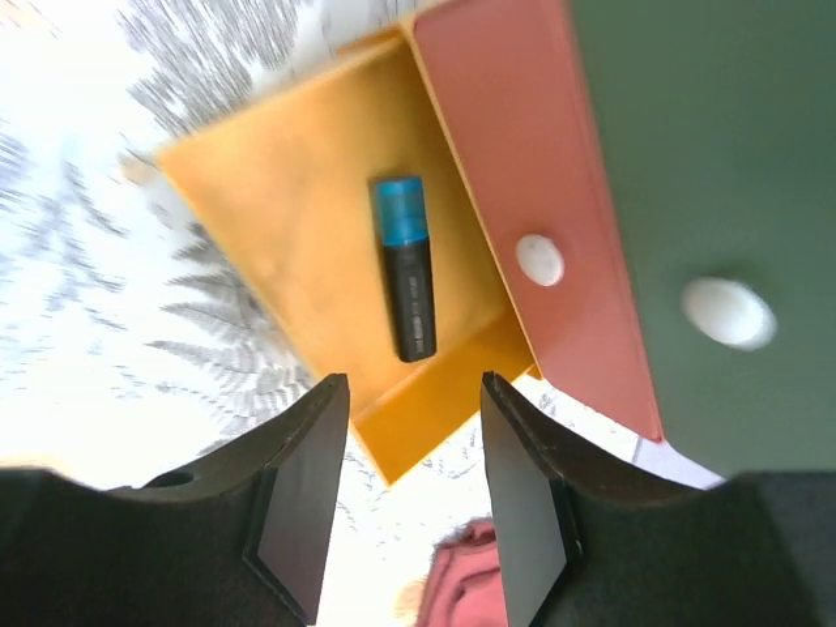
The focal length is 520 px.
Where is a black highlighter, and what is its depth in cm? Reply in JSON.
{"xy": [408, 281], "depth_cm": 27.9}
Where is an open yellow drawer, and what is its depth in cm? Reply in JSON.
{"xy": [268, 216], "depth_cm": 25.0}
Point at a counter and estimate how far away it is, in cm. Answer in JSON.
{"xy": [92, 261], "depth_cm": 21.9}
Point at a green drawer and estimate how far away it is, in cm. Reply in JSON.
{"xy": [706, 157], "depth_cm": 12.3}
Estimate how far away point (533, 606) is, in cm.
8.5
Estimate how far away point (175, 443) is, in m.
0.26
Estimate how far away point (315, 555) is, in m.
0.10
